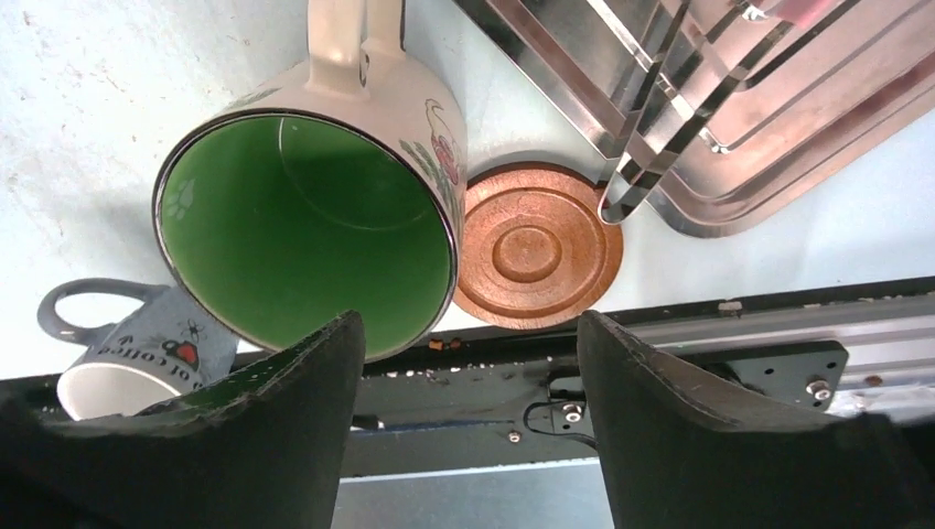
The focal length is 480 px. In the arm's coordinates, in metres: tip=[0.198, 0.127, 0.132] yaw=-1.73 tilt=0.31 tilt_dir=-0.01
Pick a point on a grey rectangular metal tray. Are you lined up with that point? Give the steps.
Grey rectangular metal tray: at (772, 110)
Where the gripper would land: (482, 170)
Offset right in the image: about 0.145 m
Offset up in the image: about 0.030 m
Image right, in the arm's axes = (cos(yaw), sin(yaw)) = (cos(-1.73), sin(-1.73)) = (-0.159, -0.987)
Image up, in the arm's axes = (-sin(yaw), cos(yaw)) = (0.987, -0.159)
Move = offset right * image right + offset up * image up = 0.145 * (-0.159, -0.987) + 0.030 * (0.987, -0.159) = (0.007, -0.148) m
New position = tip + move = (0.198, 0.127) + (0.007, -0.148) = (0.205, -0.021) m
Length of the move = sqrt(0.007^2 + (-0.148)^2) = 0.148 m
Lined up (within 0.02 m)? 0.148 >= 0.02, so no
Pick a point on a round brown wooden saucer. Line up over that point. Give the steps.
Round brown wooden saucer: at (535, 248)
Where the gripper would land: (482, 170)
Offset right in the image: about 0.031 m
Offset up in the image: about -0.048 m
Image right, in the arm's axes = (cos(yaw), sin(yaw)) = (cos(-1.73), sin(-1.73)) = (-0.159, -0.987)
Image up, in the arm's axes = (-sin(yaw), cos(yaw)) = (0.987, -0.159)
Move = offset right * image right + offset up * image up = 0.031 * (-0.159, -0.987) + (-0.048) * (0.987, -0.159) = (-0.052, -0.023) m
New position = tip + move = (0.198, 0.127) + (-0.052, -0.023) = (0.146, 0.104) m
Length of the move = sqrt((-0.052)^2 + (-0.023)^2) = 0.057 m
Already lined up (within 0.02 m)? 0.057 >= 0.02, so no
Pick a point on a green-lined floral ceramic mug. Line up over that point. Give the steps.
Green-lined floral ceramic mug: at (320, 220)
Where the gripper would land: (482, 170)
Offset right in the image: about -0.080 m
Offset up in the image: about -0.014 m
Image right, in the arm's axes = (cos(yaw), sin(yaw)) = (cos(-1.73), sin(-1.73)) = (-0.159, -0.987)
Image up, in the arm's axes = (-sin(yaw), cos(yaw)) = (0.987, -0.159)
Move = offset right * image right + offset up * image up = -0.080 * (-0.159, -0.987) + (-0.014) * (0.987, -0.159) = (-0.001, 0.081) m
New position = tip + move = (0.198, 0.127) + (-0.001, 0.081) = (0.197, 0.208) m
Length of the move = sqrt((-0.001)^2 + 0.081^2) = 0.081 m
Already lined up (within 0.02 m)? 0.081 >= 0.02, so no
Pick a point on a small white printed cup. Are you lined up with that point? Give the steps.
Small white printed cup: at (121, 353)
Where the gripper would land: (482, 170)
Offset right in the image: about -0.172 m
Offset up in the image: about -0.061 m
Image right, in the arm's axes = (cos(yaw), sin(yaw)) = (cos(-1.73), sin(-1.73)) = (-0.159, -0.987)
Image up, in the arm's axes = (-sin(yaw), cos(yaw)) = (0.987, -0.159)
Move = offset right * image right + offset up * image up = -0.172 * (-0.159, -0.987) + (-0.061) * (0.987, -0.159) = (-0.033, 0.179) m
New position = tip + move = (0.198, 0.127) + (-0.033, 0.179) = (0.165, 0.306) m
Length of the move = sqrt((-0.033)^2 + 0.179^2) = 0.182 m
Lined up (within 0.02 m)? 0.182 >= 0.02, so no
